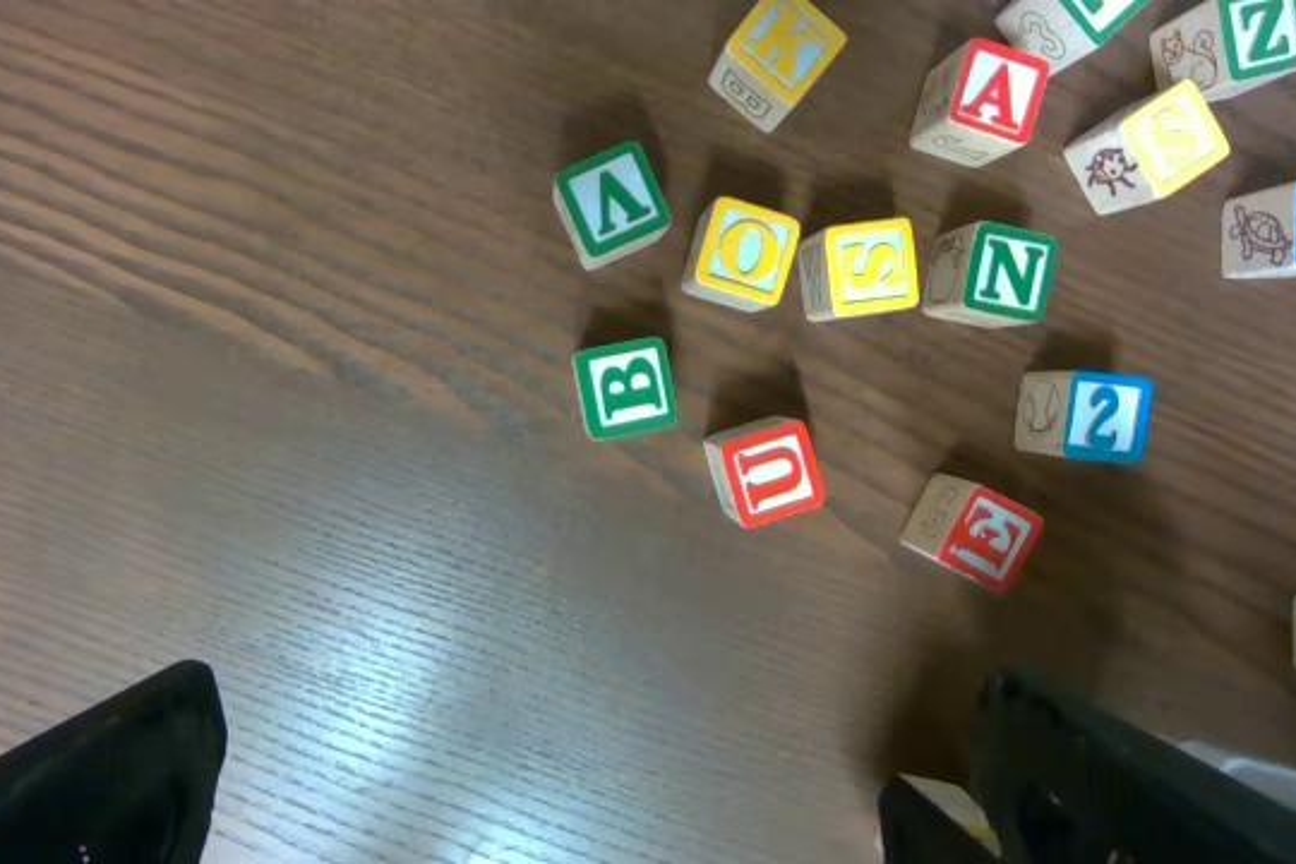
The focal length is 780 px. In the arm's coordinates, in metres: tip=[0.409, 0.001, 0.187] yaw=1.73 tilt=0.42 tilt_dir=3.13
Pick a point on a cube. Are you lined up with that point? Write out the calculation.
Cube: pixel (610, 202)
Going straight down, the gripper lands at: (547, 500)
Gap right in the picture ≈ 0.019 m
Gap up in the picture ≈ 0.101 m
Picture right, in the arm's axes = (cos(yaw), sin(yaw)) = (cos(1.73), sin(1.73)) = (-0.159, 0.987)
Picture up, in the arm's axes = (-sin(yaw), cos(yaw)) = (-0.987, -0.159)
Move = gap right * picture right + gap up * picture up = 0.019 * (-0.159, 0.987) + 0.101 * (-0.987, -0.159) = (-0.103, 0.003) m
New position = tip + move = (0.409, 0.001) + (-0.103, 0.003) = (0.306, 0.004) m
Distance to move = sqrt((-0.103)^2 + 0.003^2) = 0.103 m
Lined up (within 0.02 m)? 0.103 >= 0.02, so no
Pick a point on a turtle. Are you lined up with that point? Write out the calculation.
Turtle: pixel (1261, 231)
Going straight down, the gripper lands at: (547, 500)
Gap right in the picture ≈ 0.256 m
Gap up in the picture ≈ 0.102 m
Picture right, in the arm's axes = (cos(yaw), sin(yaw)) = (cos(1.73), sin(1.73)) = (-0.159, 0.987)
Picture up, in the arm's axes = (-sin(yaw), cos(yaw)) = (-0.987, -0.159)
Move = gap right * picture right + gap up * picture up = 0.256 * (-0.159, 0.987) + 0.102 * (-0.987, -0.159) = (-0.141, 0.236) m
New position = tip + move = (0.409, 0.001) + (-0.141, 0.236) = (0.268, 0.237) m
Distance to move = sqrt((-0.141)^2 + 0.236^2) = 0.275 m
Lined up (within 0.02 m)? 0.275 >= 0.02, so no
